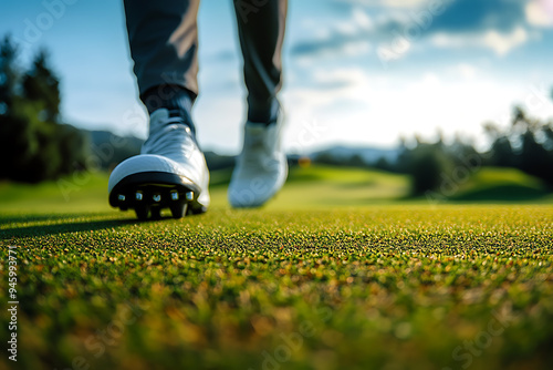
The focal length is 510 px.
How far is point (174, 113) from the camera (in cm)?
67.5
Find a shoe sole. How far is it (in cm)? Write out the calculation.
Location: (156, 195)
Opposite edges: (110, 193), (206, 207)
Apparent span = sqrt((206 - 110)**2 + (207 - 193)**2) = 97 px
Actual span ~ 11.0 cm
Distance from the camera = focal length * actual span / apparent span = 510 * 11.0 / 97 = 57.8 cm
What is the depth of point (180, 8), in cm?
66.5
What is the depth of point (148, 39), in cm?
65.1
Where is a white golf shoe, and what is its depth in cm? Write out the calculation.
Location: (163, 173)
Opposite edges: (136, 214), (189, 129)
Apparent span = sqrt((189 - 136)**2 + (214 - 129)**2) = 100 px
Actual span ~ 11.5 cm
Distance from the camera = focal length * actual span / apparent span = 510 * 11.5 / 100 = 58.6 cm
